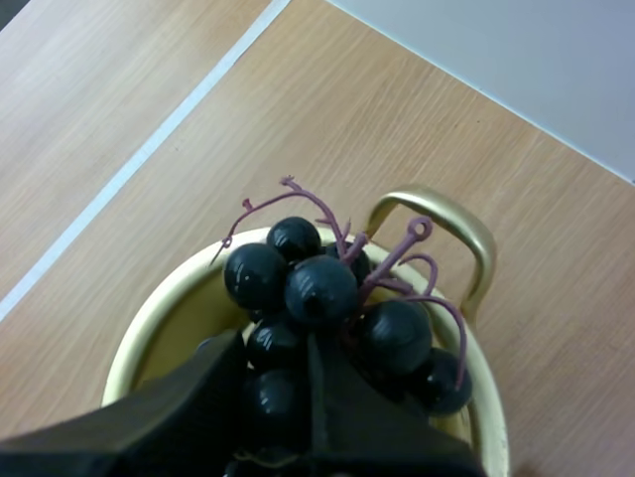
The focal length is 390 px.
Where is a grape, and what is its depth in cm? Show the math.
Location: (317, 292)
Edge pixels: (320, 255), (320, 328)
Apparent span = 328 - 255 = 73 px
Physical span ≈ 2.1 cm
Depth = focal length · physical span / apparent span = 390 · 2.1 / 73 = 11.2 cm
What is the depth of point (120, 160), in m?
0.289
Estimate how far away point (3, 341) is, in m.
0.274
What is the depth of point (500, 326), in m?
0.204
